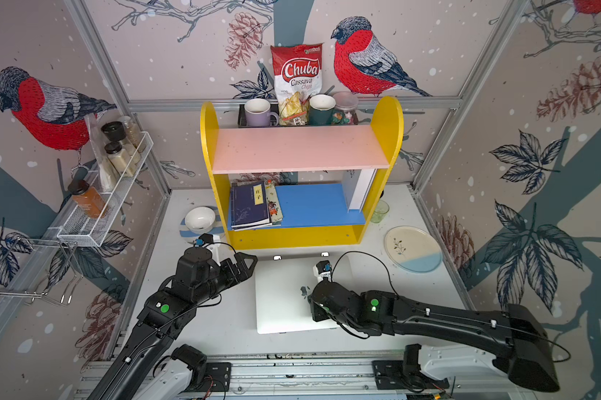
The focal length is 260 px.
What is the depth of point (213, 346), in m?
0.797
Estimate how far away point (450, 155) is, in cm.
105.3
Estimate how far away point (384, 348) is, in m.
0.800
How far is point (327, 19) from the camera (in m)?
0.786
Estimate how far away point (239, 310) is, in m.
0.890
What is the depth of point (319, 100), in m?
0.859
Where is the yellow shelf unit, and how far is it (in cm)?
(292, 176), 124.8 cm
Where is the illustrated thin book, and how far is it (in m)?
(275, 212), 0.941 m
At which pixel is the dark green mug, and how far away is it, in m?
(321, 108), 0.814 m
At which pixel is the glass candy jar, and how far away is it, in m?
(346, 102), 0.858 m
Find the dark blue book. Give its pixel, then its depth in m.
(249, 209), 0.929 m
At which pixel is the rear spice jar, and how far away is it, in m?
(134, 133), 0.861 m
